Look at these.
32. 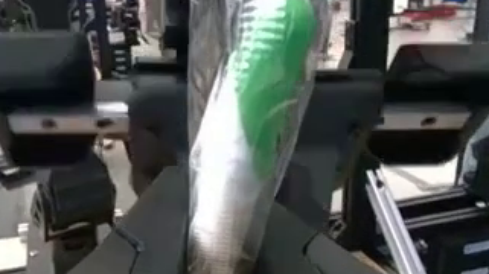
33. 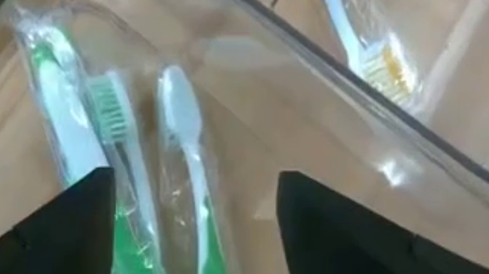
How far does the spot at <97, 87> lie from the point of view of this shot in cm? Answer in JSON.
{"answer_cm": 19.5}
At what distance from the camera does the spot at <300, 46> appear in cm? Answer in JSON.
{"answer_cm": 21.7}
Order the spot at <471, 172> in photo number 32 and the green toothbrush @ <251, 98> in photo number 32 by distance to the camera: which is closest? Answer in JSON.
{"answer": "green toothbrush @ <251, 98> in photo number 32"}
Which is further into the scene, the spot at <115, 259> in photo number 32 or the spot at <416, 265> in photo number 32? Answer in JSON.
{"answer": "spot at <416, 265> in photo number 32"}
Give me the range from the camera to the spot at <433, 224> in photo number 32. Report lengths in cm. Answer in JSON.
{"answer_cm": 71.9}
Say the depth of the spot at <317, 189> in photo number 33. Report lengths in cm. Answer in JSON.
{"answer_cm": 9.9}
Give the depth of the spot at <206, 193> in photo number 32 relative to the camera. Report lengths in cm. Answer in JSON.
{"answer_cm": 7.9}
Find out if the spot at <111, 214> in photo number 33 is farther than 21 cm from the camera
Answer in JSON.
{"answer": false}
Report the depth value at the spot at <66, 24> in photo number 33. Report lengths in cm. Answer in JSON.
{"answer_cm": 20.4}
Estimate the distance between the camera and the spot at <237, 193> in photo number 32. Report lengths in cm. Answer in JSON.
{"answer_cm": 7.9}
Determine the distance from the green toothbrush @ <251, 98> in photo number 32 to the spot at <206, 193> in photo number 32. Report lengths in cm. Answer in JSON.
{"answer_cm": 1.7}
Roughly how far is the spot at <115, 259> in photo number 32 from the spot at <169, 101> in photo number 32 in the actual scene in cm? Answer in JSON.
{"answer_cm": 9.5}
